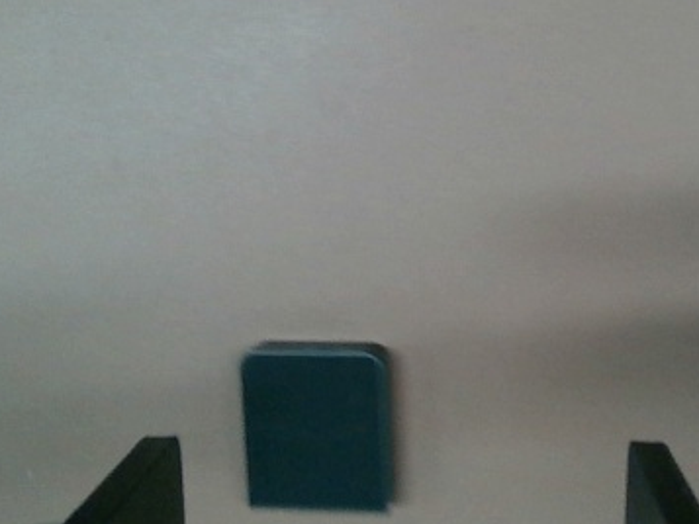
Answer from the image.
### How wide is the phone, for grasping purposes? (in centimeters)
~7.4 cm

